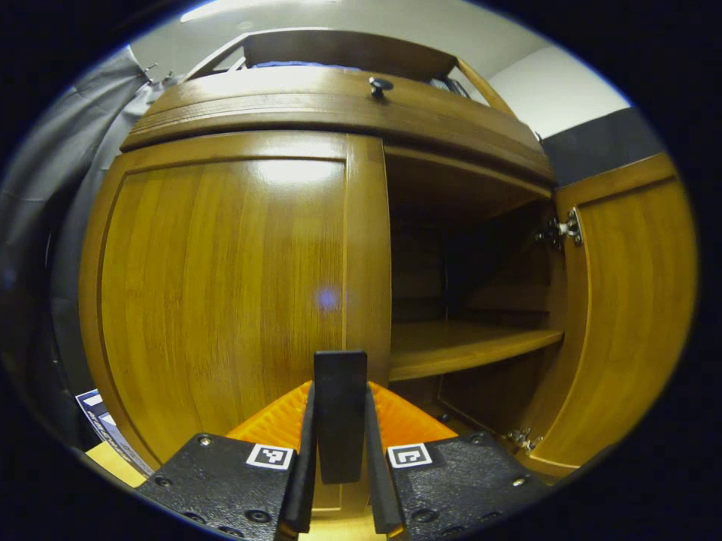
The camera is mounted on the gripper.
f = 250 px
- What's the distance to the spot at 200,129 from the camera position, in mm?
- 141 millimeters
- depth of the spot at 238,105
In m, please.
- 0.150 meters
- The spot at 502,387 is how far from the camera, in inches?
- 12.8 inches
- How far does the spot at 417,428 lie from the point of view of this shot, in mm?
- 80 millimeters
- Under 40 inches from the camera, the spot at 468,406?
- Yes
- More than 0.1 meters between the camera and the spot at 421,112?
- Yes
